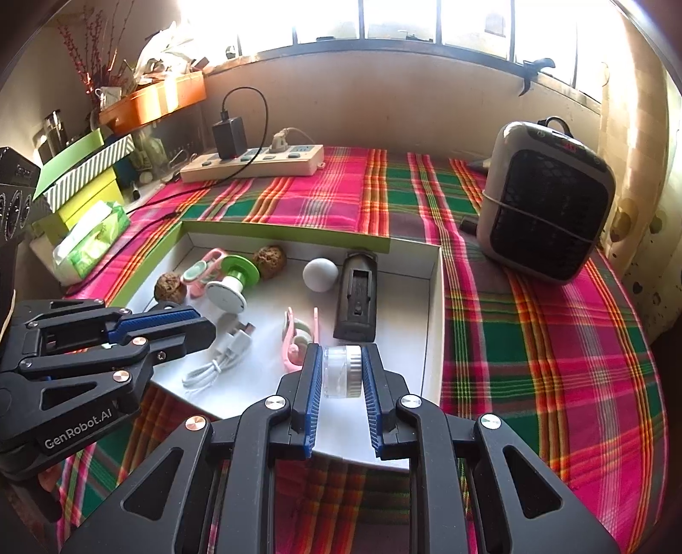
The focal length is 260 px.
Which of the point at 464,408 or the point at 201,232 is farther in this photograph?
the point at 201,232

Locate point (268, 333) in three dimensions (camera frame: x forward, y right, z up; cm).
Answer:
(17.4, -4.8, -3.2)

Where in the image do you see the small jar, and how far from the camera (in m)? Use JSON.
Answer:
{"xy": [342, 371], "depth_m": 0.111}

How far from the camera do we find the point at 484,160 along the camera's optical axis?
0.346m

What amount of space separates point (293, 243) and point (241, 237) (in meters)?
0.050

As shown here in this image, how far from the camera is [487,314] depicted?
0.177 m

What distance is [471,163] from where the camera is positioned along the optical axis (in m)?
0.368

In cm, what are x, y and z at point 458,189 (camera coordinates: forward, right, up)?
(31.6, 16.4, 13.3)

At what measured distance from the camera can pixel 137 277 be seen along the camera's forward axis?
0.583ft

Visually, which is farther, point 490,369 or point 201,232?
point 201,232

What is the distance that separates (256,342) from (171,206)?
29.3 cm

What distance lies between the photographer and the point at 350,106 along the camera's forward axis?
0.412 m

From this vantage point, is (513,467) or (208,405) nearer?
(513,467)

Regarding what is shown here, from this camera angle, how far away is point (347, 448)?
4.79 inches

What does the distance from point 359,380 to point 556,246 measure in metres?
0.190

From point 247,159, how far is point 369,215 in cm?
22.3

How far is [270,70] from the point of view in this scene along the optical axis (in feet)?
1.266

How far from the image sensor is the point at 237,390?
0.145m
